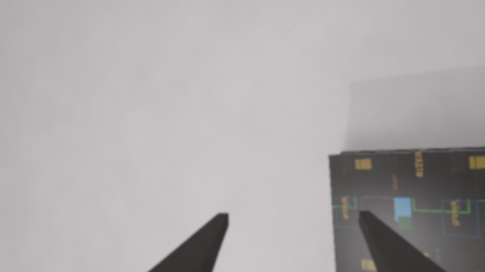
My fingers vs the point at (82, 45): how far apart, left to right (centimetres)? Left by 23.9cm
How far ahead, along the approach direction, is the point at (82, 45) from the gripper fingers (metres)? 0.238m
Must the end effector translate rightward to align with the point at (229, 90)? No
